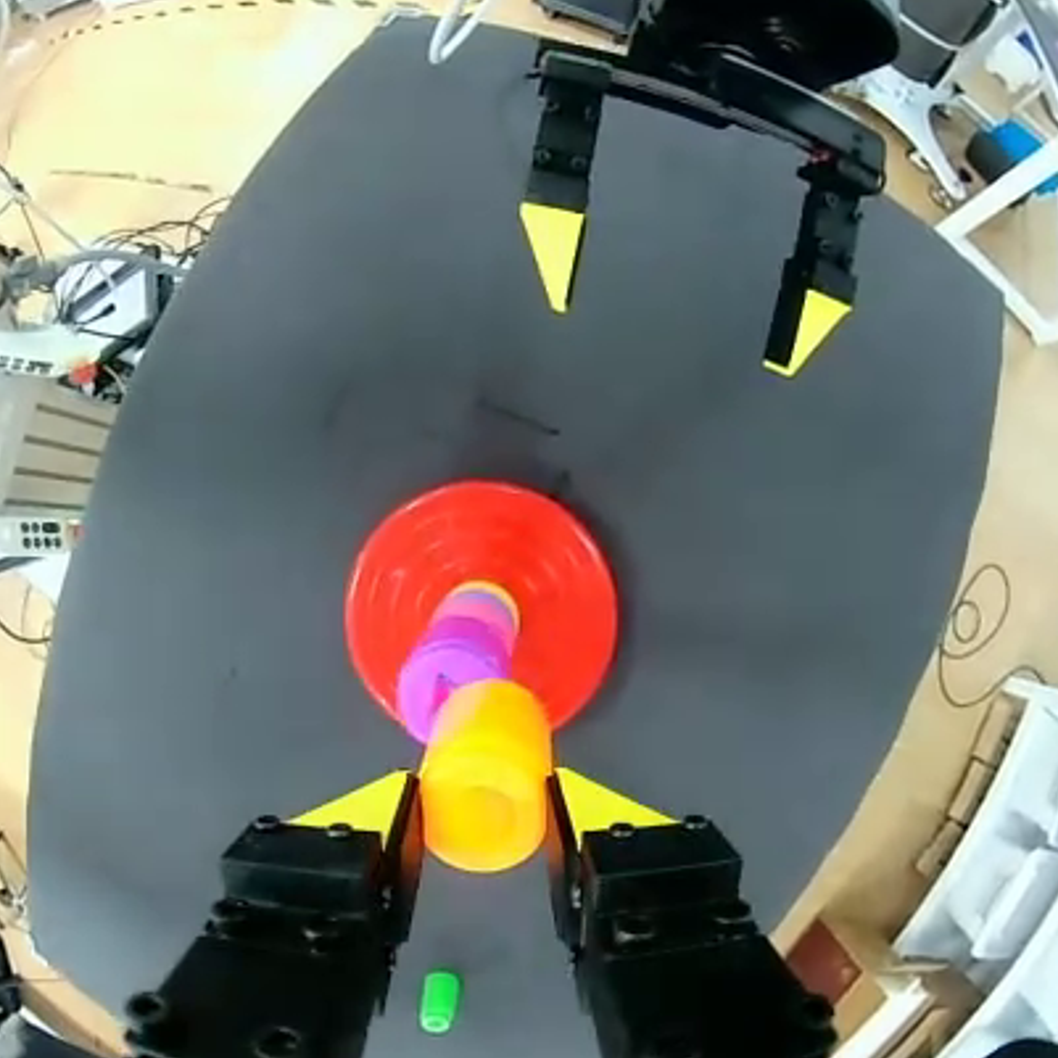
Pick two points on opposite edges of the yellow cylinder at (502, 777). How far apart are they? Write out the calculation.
Real span ≈ 2.6 cm
Endpoints: (420, 777), (547, 777)
Span in pixels = 547 − 420 = 127 px
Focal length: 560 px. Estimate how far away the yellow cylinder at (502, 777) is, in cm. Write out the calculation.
Depth = focal length × real span ÷ span in pixels = 560 × 2.6 ÷ 127 = 11.5 cm
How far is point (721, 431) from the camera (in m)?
0.349
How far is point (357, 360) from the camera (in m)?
0.351
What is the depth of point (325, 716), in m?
0.368
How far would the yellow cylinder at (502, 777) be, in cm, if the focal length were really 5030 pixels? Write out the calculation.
Depth = focal length × real span ÷ span in pixels = 5030 × 2.6 ÷ 127 = 103.0 cm
